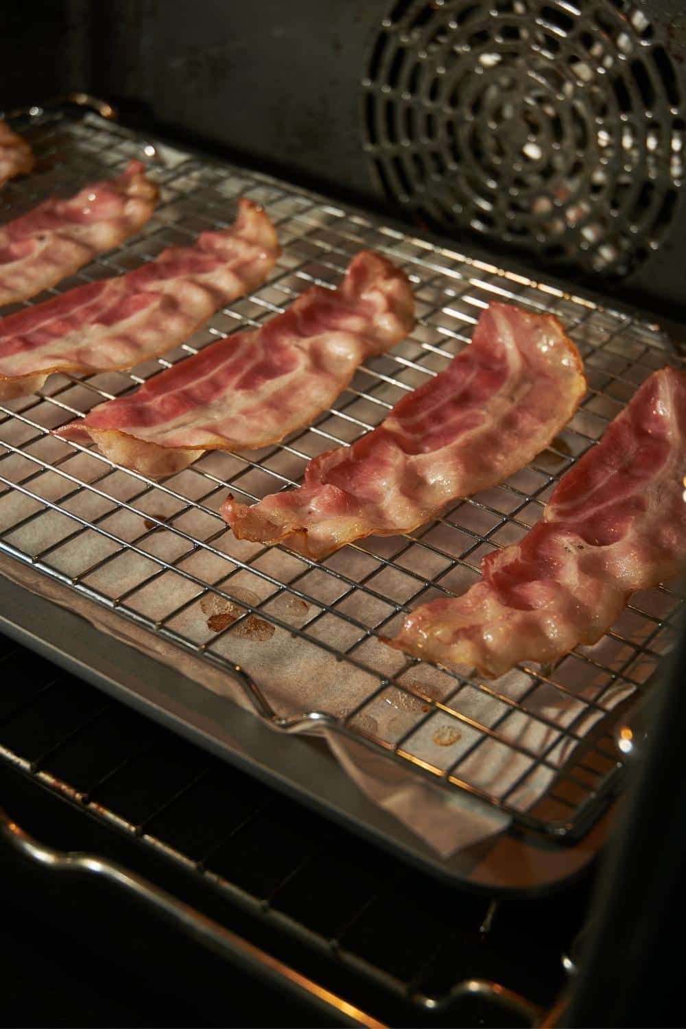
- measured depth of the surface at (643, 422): 32 inches
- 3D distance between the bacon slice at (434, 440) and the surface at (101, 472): 5 inches
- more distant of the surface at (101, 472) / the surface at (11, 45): The surface at (11, 45)
